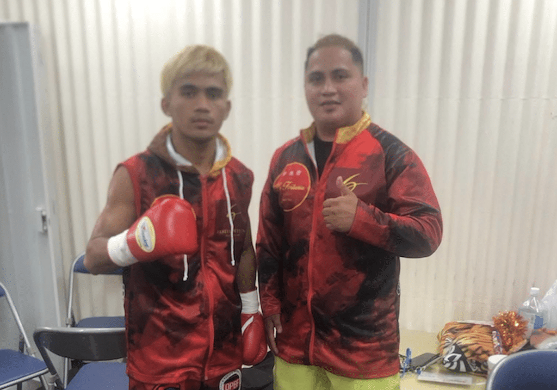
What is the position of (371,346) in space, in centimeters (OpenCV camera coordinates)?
(26, 42, 114)

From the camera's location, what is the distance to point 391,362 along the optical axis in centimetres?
117

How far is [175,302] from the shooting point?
106cm

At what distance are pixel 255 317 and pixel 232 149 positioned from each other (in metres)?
0.83

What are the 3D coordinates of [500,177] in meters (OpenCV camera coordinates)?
(1.10, -0.09, 2.04)

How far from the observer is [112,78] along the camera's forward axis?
172 centimetres

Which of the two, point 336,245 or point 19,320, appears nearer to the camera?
point 336,245

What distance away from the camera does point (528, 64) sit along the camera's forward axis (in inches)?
76.3

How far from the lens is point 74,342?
52.1 inches

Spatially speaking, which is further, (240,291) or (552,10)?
(552,10)

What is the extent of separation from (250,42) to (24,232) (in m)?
1.57

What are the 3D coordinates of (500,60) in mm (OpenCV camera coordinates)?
(1045, -634, 1938)

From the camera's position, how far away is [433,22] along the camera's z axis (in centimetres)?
193

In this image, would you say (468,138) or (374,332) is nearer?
(374,332)

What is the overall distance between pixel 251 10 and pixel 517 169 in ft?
4.84

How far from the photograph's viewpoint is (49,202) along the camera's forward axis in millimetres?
2027

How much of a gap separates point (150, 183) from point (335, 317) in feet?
2.03

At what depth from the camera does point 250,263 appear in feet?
3.93

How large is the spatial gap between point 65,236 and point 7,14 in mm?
1128

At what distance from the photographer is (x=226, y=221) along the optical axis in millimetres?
1088

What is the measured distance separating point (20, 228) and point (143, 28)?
4.37 feet
